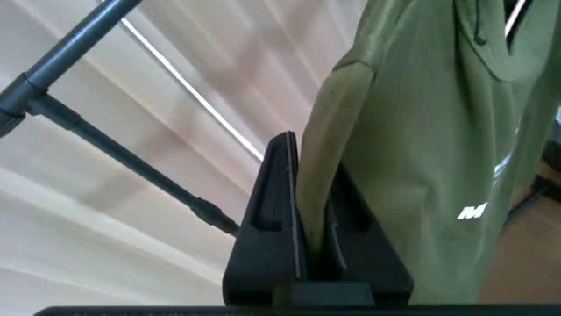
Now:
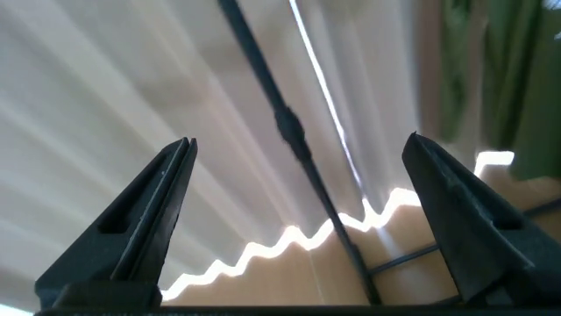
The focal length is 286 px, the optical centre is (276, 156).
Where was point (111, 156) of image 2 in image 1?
[76, 262]
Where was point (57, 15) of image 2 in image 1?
out of view
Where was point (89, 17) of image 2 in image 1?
[22, 157]
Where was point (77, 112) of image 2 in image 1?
[32, 235]
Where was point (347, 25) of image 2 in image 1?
[250, 96]
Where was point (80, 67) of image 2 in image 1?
[24, 197]
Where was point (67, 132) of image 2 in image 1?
[27, 255]
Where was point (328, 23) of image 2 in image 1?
[233, 100]
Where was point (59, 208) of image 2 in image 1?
out of view
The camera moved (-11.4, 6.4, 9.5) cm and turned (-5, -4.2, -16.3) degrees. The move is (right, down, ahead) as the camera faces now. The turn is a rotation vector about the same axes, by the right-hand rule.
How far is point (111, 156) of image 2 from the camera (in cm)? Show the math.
In image 1: (76, 262)
Lens distortion: small
With the camera's turn undone = (76, 262) rotated by (5, 4.2, 16.3) degrees = (92, 178)
Disparity in y = 178 - 156 = 22 px
Pixels from centre = 178 - 156 = 22 px
Depth = (focal length · move down - pixels from centre · move ahead) / disparity = (286 · 6.4 - 22 · 9.5) / 22 = (1830.4 - 209) / 22 = 1621.4 / 22 = 73.7 cm
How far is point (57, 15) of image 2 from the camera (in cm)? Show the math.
In image 1: out of view, so can't triangulate
Estimated depth ≈ 51.5 cm
